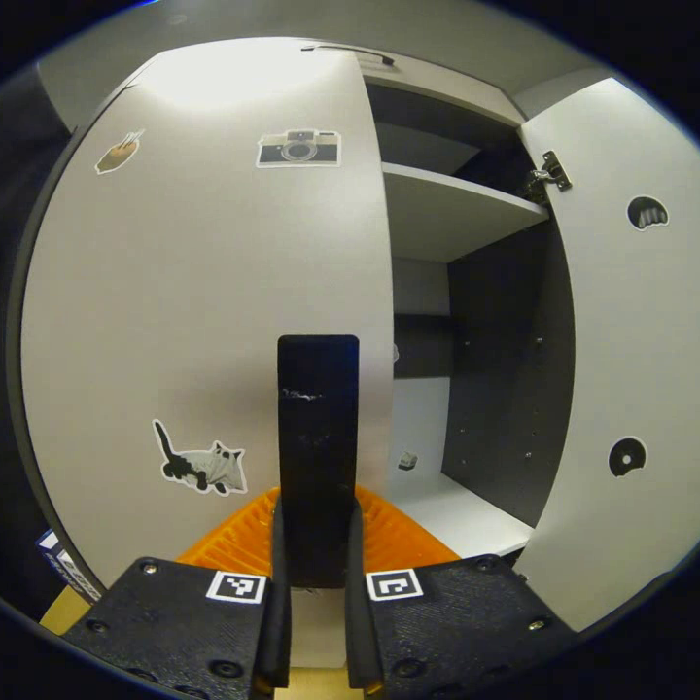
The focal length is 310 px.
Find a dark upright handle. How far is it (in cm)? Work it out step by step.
Pixel: (318, 437)
Edges: (279, 462), (356, 462)
Apparent size = 356 - 279 = 77 px
True size ≈ 2.9 cm
Depth = focal length × true size / apparent size = 310 × 2.9 / 77 = 11.7 cm
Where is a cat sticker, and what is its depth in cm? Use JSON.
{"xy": [202, 465], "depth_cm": 16.3}
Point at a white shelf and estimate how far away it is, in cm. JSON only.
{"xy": [455, 209], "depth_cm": 28.9}
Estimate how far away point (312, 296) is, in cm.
15.4
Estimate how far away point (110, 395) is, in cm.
15.6
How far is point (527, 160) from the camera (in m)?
0.238
